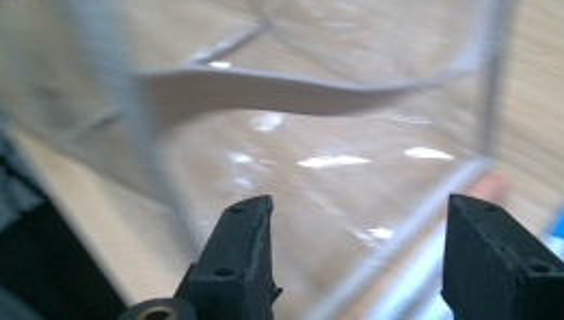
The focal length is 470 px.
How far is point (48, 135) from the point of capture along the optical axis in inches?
14.77

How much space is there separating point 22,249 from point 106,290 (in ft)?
0.31

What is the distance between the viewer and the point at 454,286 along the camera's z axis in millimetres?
97

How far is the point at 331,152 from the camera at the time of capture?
325mm

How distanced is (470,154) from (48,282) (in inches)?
12.83

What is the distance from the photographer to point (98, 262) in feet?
1.22

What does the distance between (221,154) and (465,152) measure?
168 millimetres

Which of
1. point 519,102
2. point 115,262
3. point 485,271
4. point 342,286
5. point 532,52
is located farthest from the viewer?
point 532,52

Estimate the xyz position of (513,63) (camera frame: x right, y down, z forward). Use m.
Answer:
(0.183, -0.076, 0.365)

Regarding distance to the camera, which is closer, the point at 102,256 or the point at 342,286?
the point at 342,286

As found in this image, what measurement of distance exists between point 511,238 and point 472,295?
0.01 metres

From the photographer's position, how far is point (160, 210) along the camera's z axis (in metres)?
0.31

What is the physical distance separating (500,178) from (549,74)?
13.0cm

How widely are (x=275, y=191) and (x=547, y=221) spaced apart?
0.17m

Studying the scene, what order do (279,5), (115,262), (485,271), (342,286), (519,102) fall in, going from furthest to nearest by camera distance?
1. (279,5)
2. (519,102)
3. (115,262)
4. (342,286)
5. (485,271)

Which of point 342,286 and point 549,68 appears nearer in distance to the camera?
point 342,286

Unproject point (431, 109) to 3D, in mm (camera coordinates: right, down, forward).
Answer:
(109, -37, 341)

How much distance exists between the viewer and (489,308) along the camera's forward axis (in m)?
0.08

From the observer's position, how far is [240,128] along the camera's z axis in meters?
0.35

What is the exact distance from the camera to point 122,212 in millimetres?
314

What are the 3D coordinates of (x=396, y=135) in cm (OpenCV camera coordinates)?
(8.1, -1.7, 32.7)

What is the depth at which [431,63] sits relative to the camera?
0.38 metres

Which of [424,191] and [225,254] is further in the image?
[424,191]
